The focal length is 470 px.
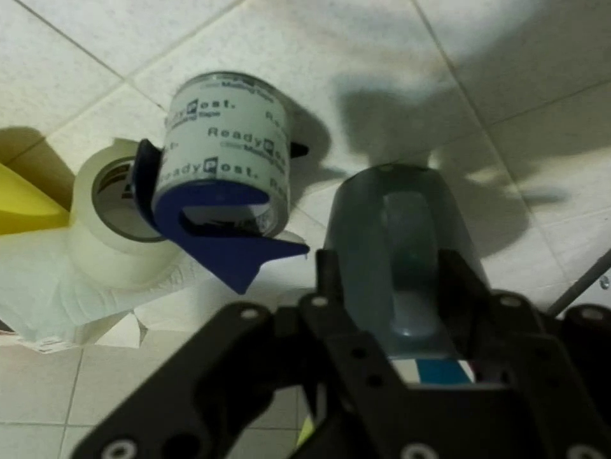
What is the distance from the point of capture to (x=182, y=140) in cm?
16.9

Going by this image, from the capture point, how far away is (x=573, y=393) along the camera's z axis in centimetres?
8.5

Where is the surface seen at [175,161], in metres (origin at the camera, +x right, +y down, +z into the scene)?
(-0.046, -0.024, 0.164)

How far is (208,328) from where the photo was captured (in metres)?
0.112

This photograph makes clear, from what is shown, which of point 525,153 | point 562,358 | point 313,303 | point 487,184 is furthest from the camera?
point 487,184

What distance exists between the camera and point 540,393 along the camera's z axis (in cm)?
8.5

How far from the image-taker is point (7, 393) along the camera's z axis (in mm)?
439

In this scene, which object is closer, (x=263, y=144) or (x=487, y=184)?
(x=263, y=144)

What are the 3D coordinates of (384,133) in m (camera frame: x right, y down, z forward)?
(0.036, -0.044, 0.213)

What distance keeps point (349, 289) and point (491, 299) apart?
0.071 m

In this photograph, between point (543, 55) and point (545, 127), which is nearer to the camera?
point (543, 55)

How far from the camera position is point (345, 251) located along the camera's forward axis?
206 mm

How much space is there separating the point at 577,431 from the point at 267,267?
0.278 m

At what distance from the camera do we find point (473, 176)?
0.242 metres

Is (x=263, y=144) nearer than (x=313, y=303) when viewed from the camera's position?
No

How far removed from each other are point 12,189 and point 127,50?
9.1cm

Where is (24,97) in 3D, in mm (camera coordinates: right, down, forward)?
(-117, -55, 194)

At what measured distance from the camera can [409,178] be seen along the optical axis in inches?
8.74

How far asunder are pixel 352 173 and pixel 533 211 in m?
0.114

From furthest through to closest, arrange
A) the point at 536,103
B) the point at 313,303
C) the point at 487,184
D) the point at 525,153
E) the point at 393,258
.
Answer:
the point at 487,184 → the point at 525,153 → the point at 536,103 → the point at 393,258 → the point at 313,303

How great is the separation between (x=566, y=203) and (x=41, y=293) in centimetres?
27.8

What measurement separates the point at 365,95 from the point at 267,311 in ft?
0.360

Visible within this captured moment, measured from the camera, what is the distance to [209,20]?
162 mm
